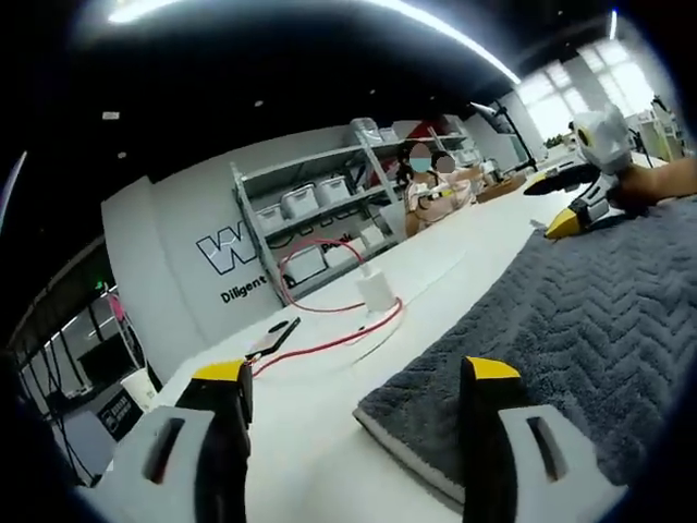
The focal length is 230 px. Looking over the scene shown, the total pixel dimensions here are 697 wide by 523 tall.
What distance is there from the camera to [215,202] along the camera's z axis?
7.231 feet

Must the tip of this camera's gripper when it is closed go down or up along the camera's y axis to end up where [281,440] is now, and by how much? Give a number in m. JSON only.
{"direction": "down", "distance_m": 0.095}

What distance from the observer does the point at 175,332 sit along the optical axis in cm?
169.6

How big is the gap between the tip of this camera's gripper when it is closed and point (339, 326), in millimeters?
250

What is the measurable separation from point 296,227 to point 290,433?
257.4cm

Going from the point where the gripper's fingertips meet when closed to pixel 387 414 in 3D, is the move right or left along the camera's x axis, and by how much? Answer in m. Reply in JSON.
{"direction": "right", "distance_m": 0.023}

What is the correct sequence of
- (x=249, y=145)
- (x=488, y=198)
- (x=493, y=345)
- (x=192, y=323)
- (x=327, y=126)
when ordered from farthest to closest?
(x=327, y=126) > (x=249, y=145) > (x=192, y=323) > (x=488, y=198) > (x=493, y=345)

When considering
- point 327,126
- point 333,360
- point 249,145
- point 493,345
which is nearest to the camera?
point 493,345

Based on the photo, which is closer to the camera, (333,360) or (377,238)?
(333,360)

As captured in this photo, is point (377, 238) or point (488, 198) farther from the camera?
point (377, 238)

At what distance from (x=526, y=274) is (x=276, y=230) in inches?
76.90

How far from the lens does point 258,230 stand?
1807mm

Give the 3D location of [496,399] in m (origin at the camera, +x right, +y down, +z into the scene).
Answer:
(0.054, 0.052, 0.063)

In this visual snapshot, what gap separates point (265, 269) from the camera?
237.1 centimetres

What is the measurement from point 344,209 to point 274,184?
3.196ft

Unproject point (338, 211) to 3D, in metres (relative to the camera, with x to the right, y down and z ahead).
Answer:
(-0.187, -0.629, 2.879)

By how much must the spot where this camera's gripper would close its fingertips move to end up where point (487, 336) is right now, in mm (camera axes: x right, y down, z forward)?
(100, 4, 16)

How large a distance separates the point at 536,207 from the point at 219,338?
2.59m

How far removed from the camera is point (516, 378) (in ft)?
0.23

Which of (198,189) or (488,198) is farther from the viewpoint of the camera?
(198,189)

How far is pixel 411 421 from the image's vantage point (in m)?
0.10

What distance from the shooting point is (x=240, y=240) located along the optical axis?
2.29 meters

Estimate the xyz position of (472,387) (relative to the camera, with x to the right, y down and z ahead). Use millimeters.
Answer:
(50, 52, 76)

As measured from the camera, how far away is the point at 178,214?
6.430 ft

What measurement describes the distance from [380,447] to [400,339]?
138 mm

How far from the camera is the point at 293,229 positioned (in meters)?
2.57

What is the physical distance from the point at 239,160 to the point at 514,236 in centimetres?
290.3
